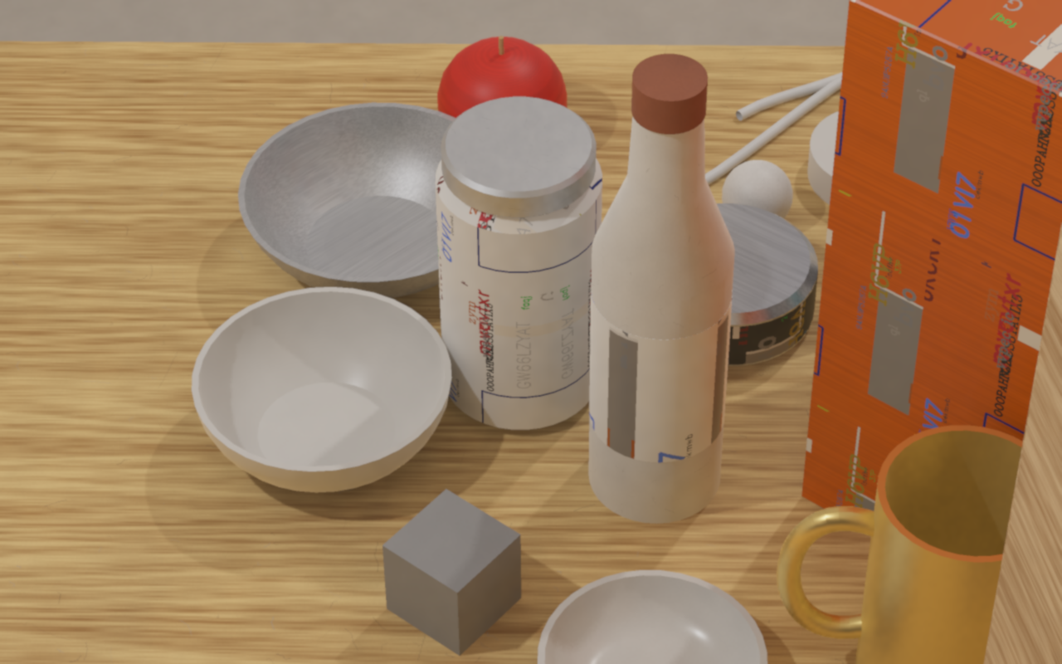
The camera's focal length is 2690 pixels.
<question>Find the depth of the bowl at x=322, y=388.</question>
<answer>Around 126.1 cm.</answer>
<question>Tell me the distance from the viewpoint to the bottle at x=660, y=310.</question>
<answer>Depth: 111.3 cm.</answer>
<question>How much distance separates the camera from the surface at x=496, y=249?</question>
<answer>Around 116.2 cm.</answer>
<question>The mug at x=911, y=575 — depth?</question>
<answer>Estimated at 105.8 cm.</answer>
